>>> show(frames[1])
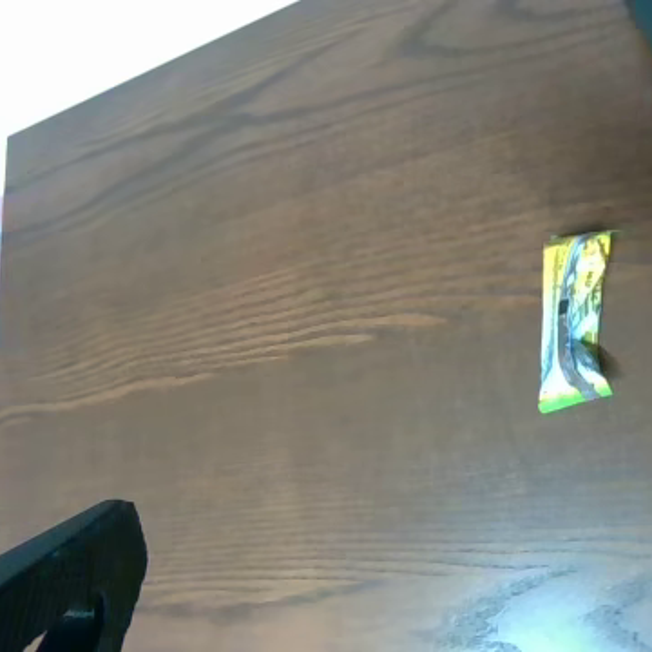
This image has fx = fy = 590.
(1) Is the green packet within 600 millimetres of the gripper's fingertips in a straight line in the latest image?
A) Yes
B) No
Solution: A
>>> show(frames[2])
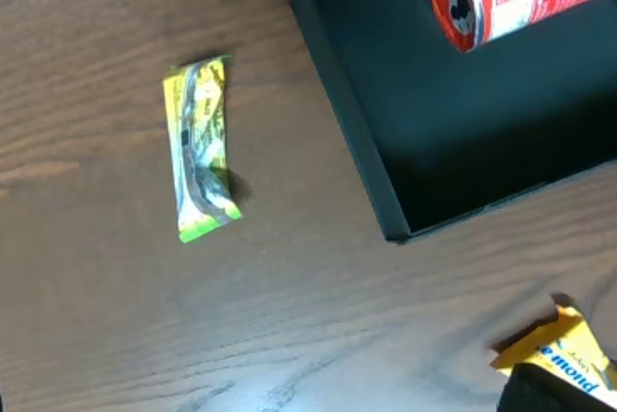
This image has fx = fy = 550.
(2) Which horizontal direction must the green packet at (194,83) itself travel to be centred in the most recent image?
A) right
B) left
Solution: A
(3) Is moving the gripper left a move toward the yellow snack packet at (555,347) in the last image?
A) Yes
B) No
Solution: B
